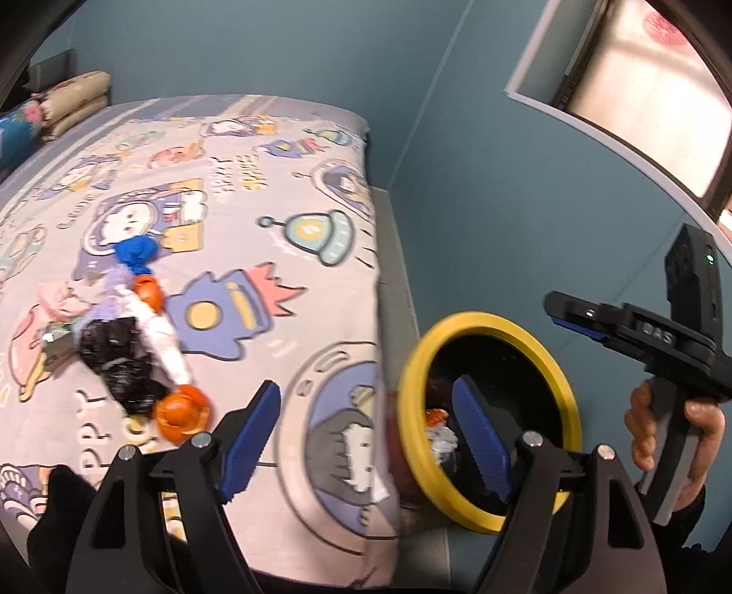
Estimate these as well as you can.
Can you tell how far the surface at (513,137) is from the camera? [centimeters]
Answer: 59.1 cm
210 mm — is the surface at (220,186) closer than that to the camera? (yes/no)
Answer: No
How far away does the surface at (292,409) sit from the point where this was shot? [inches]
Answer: 10.5 in
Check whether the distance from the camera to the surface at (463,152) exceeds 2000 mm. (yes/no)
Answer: No
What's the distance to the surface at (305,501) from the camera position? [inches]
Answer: 8.3 in
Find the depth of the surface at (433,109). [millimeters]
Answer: 1131 mm
